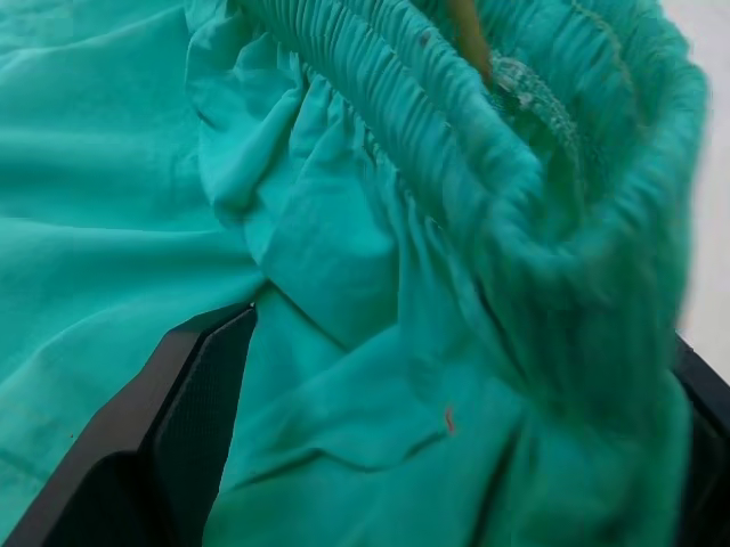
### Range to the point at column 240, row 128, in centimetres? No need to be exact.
13 centimetres.

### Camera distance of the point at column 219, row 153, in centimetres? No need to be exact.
13 centimetres.

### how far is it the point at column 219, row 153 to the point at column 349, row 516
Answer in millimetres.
99 millimetres.

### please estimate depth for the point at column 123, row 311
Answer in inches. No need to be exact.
4 inches.

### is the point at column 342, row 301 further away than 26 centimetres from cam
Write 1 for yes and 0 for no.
0

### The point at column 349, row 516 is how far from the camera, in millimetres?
92 millimetres.

